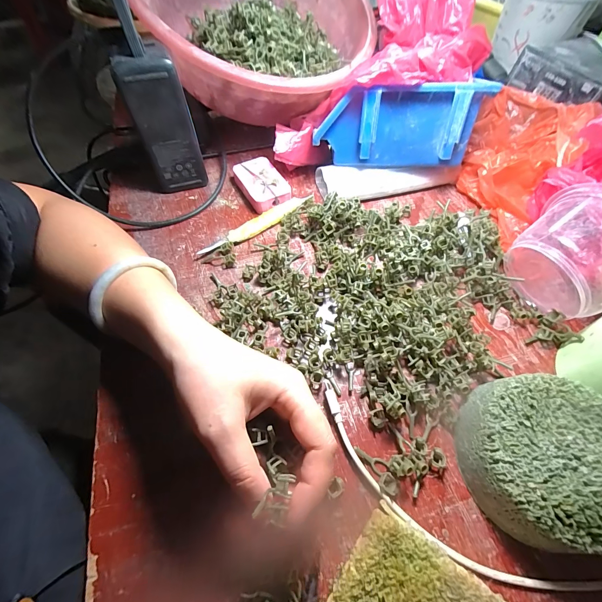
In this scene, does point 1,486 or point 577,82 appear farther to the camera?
point 577,82

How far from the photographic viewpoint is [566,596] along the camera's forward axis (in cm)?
18.5

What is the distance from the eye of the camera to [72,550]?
0.19 m

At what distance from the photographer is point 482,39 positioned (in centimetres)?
30.0

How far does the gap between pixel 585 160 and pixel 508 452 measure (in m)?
0.25

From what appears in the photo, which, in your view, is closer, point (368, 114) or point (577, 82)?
point (368, 114)

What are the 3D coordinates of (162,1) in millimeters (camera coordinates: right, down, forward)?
(-156, -336, 344)

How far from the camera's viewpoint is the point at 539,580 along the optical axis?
0.617 ft

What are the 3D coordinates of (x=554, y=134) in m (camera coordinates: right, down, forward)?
(0.289, -0.190, 0.345)

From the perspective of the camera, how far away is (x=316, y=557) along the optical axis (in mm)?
194

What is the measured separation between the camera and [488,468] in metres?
0.19

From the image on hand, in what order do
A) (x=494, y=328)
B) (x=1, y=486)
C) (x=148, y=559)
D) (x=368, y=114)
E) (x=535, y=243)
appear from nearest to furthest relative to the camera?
(x=1, y=486) → (x=148, y=559) → (x=535, y=243) → (x=494, y=328) → (x=368, y=114)

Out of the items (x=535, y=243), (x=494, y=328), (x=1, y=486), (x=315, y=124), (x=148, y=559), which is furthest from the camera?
(x=315, y=124)

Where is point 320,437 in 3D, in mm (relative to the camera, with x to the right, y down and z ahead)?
(11, 78, 171)

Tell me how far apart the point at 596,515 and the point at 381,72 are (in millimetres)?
361

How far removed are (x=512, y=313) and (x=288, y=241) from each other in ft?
0.75

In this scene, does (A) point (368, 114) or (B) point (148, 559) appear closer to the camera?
(B) point (148, 559)

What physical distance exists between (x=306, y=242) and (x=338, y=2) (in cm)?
33.8

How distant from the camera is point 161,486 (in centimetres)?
21.6

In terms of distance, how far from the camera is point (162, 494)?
0.21 metres

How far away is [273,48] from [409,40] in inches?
5.75

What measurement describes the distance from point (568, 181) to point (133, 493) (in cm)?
42.6

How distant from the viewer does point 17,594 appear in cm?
15.5
